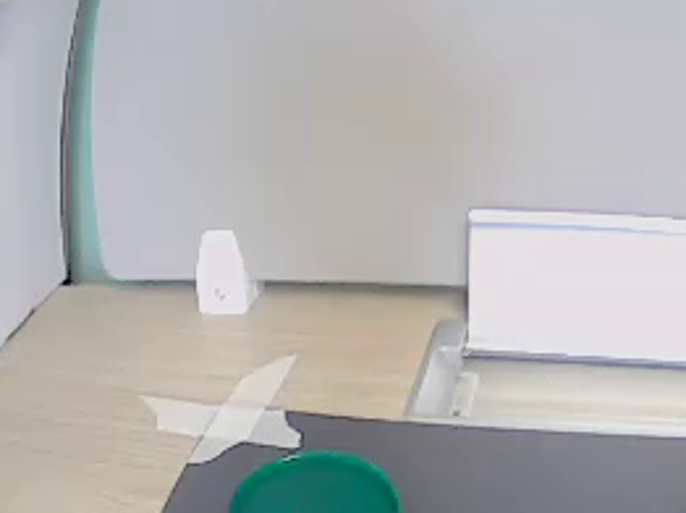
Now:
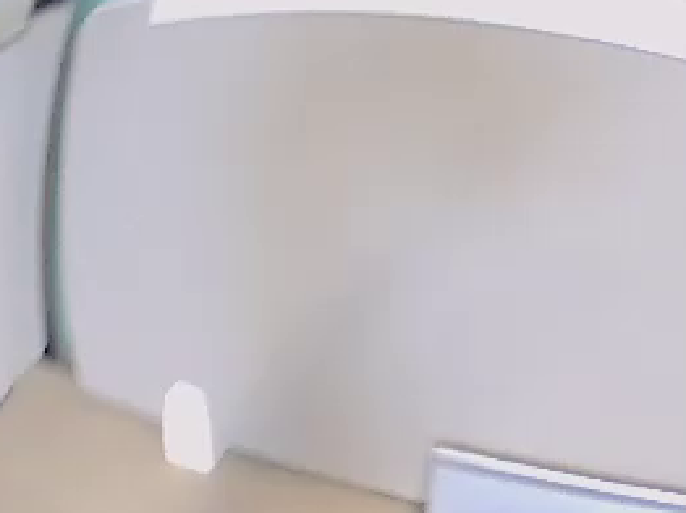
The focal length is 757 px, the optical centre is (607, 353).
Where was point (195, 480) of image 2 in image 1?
[230, 320]
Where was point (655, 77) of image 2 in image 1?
out of view
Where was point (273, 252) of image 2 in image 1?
[313, 64]
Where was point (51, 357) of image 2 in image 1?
[73, 284]
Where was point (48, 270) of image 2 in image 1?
[74, 192]
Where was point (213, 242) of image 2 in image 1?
[255, 73]
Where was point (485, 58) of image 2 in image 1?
out of view
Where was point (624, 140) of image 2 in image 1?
out of view
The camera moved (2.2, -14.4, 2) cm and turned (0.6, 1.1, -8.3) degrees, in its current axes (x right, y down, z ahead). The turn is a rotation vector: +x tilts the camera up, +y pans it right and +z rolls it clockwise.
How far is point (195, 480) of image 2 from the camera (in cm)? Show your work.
In image 1: (230, 320)
Lens distortion: too large to triangulate
Depth ~ 42.8 cm
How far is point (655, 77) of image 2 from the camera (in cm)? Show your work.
In image 1: out of view, so can't triangulate
Depth ~ 31.2 cm
